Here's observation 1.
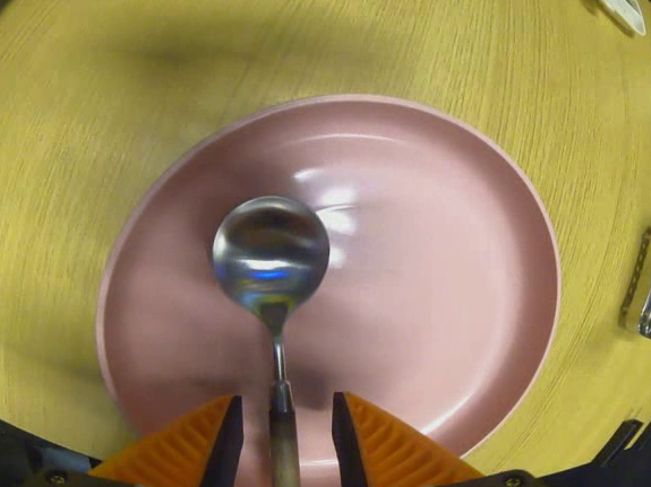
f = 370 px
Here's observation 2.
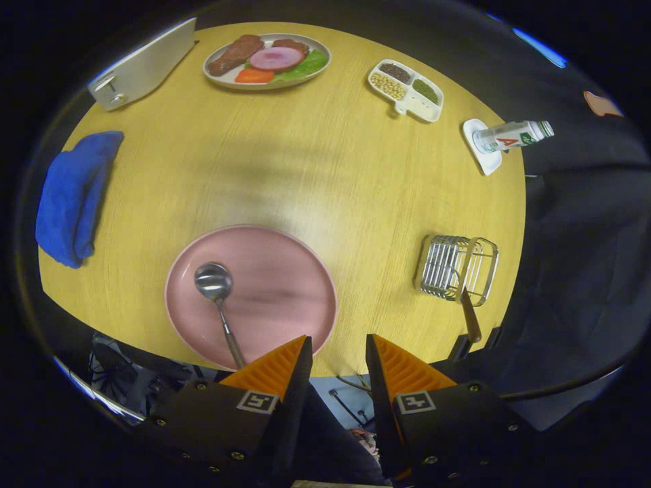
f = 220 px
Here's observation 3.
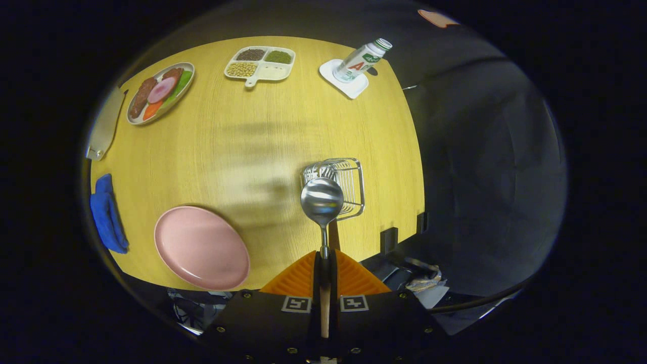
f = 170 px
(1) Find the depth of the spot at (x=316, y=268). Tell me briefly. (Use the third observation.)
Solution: I'd estimate 11.0 centimeters.
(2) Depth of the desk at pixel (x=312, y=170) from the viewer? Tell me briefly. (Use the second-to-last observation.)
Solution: The camera is 28.1 centimeters from the desk at pixel (x=312, y=170).
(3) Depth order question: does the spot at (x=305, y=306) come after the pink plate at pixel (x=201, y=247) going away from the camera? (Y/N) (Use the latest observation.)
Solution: N.
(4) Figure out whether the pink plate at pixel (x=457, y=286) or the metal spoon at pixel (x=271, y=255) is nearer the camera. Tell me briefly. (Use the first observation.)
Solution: Looks like the metal spoon.
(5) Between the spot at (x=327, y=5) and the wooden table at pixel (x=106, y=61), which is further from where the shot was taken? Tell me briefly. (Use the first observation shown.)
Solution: That would be the spot at (x=327, y=5).
